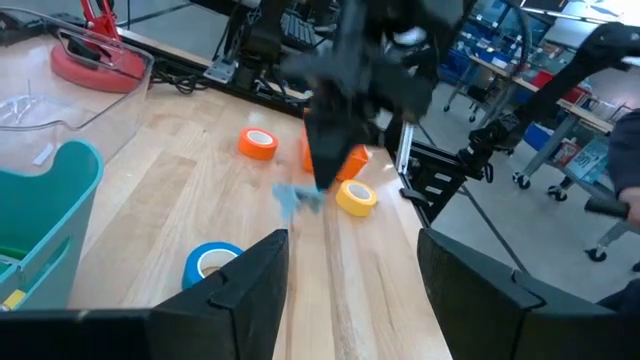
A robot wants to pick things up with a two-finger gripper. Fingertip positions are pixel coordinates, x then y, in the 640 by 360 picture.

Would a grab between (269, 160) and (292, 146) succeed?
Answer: No

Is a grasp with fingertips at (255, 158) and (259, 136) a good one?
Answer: Yes

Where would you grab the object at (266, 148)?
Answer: [[232, 139], [280, 154]]

